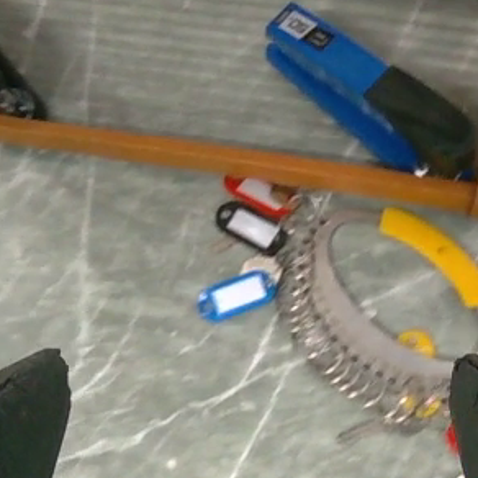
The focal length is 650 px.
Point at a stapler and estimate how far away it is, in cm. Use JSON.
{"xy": [408, 125], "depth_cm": 34.5}
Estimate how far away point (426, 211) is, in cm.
38.9
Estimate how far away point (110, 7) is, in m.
0.444
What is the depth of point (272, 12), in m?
0.430
